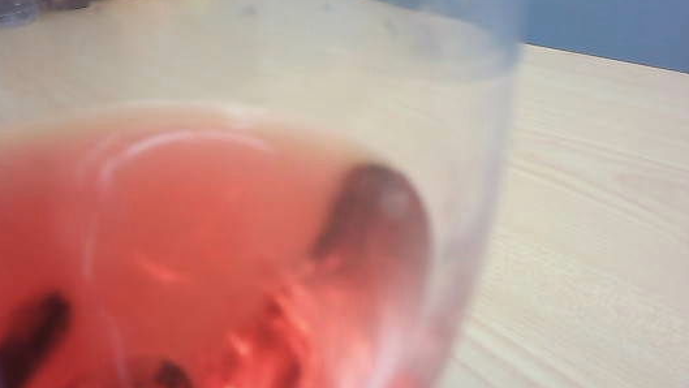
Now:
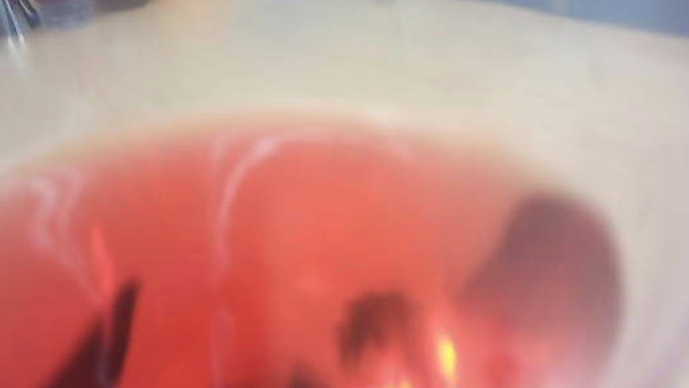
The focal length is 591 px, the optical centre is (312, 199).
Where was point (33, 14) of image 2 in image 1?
out of view
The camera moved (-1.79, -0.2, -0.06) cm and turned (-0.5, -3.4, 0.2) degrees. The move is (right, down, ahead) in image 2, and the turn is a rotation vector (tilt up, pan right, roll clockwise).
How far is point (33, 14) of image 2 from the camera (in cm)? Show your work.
In image 1: out of view, so can't triangulate
Depth by eye ≈ 66.5 cm
